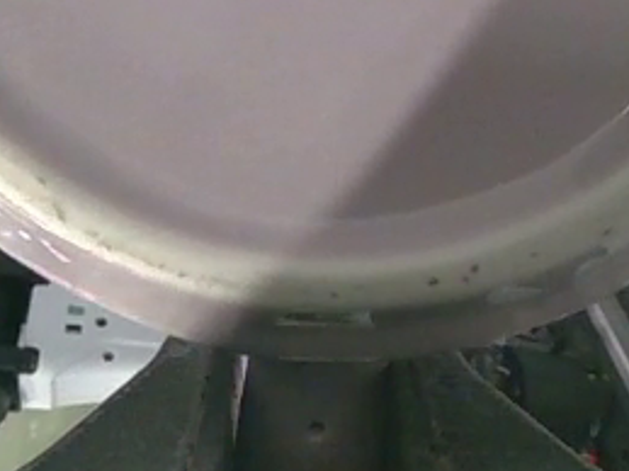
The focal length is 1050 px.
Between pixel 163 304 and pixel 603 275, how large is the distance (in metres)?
0.037

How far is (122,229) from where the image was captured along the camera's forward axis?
3.41 inches

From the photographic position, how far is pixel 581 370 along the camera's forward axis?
62.8cm

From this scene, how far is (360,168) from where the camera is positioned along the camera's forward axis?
86 millimetres

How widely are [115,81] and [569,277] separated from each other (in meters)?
0.041

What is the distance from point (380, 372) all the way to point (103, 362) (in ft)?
1.462

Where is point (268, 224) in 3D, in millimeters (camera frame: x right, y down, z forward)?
(-4, -1, 87)

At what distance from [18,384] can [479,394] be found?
1.510 feet

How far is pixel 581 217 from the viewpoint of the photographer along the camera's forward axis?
83 millimetres

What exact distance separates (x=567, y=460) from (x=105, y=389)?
474 millimetres

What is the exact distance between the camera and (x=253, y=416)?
0.104 metres

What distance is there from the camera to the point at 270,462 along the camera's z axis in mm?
100

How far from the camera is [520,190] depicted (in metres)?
0.085

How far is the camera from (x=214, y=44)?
8.6 centimetres

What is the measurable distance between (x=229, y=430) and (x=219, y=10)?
0.037 m

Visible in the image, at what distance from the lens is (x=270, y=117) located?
8.6 cm

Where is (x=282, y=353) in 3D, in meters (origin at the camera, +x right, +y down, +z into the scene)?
(-0.003, 0.010, 0.093)

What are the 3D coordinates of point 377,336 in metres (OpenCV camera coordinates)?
(0.005, 0.009, 0.091)
